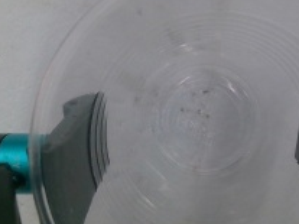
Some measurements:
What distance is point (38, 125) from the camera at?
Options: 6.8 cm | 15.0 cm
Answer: 15.0 cm
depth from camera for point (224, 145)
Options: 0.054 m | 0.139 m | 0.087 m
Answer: 0.139 m
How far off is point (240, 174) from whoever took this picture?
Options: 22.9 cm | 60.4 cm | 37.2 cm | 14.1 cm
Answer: 14.1 cm
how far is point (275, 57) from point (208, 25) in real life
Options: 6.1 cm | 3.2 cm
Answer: 3.2 cm
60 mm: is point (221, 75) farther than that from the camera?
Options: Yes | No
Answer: Yes
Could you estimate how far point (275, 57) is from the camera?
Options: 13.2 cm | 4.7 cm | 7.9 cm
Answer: 13.2 cm
